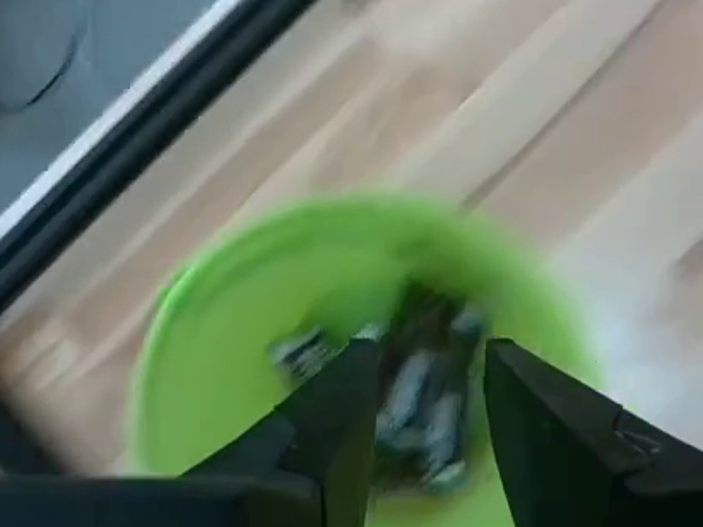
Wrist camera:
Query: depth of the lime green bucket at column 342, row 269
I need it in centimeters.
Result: Approximately 24.2 centimetres
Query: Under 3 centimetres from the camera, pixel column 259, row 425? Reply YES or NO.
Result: NO
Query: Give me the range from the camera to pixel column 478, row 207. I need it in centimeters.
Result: Approximately 28.3 centimetres
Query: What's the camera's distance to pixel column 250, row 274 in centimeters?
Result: Approximately 20.3 centimetres
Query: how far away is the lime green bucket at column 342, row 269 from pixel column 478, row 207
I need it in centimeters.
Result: Approximately 8.6 centimetres
